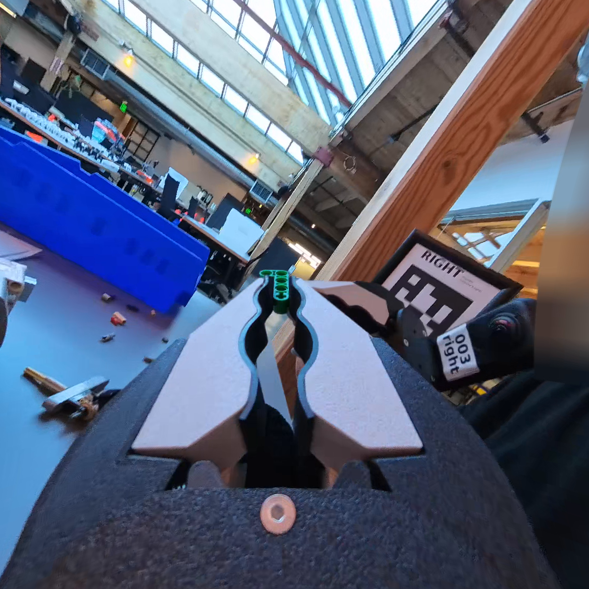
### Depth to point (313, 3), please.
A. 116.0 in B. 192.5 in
B.

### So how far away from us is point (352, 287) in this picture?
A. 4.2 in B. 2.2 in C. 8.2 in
C.

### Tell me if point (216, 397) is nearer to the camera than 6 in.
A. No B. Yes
B.

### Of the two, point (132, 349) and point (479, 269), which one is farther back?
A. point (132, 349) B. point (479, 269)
B.

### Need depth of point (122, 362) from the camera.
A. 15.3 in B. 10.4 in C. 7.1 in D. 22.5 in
B.

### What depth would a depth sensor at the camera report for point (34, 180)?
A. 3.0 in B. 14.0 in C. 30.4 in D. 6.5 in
B.

